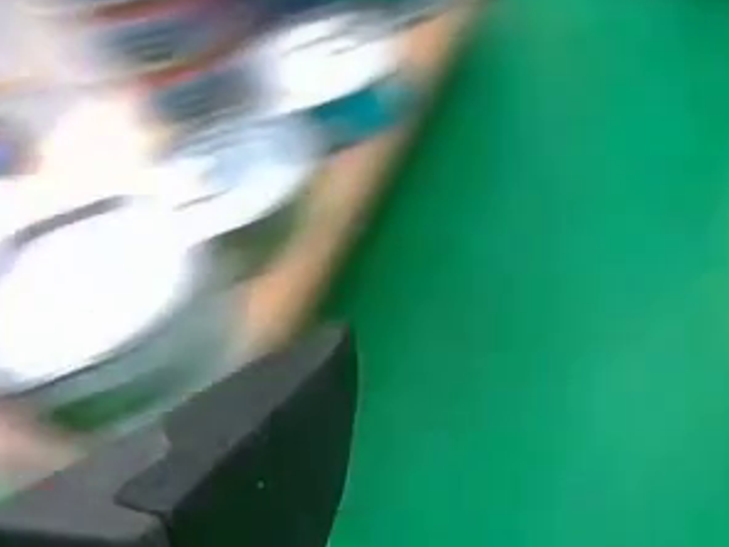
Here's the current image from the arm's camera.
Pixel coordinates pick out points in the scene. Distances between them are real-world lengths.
The distance of the spot at column 523, row 255 from the spot at column 550, row 447 is about 106 millimeters.
The distance of the spot at column 217, row 400 from the spot at column 671, row 535 is about 268 millimeters.
The distance of the spot at column 225, row 402 from the spot at column 671, row 146 is about 391 millimeters.
The depth gap between the spot at column 176, row 321 and the farther spot at column 671, row 146 is 102 millimeters.
From the viewpoint of this photo, the spot at column 225, row 402 is 82 millimeters away.
From the lens, the spot at column 550, row 447 is about 335 millimeters away.
From the lens, the spot at column 671, row 535 is about 299 millimeters away.
In this image, the depth of the spot at column 523, row 255 is roughly 401 millimeters.
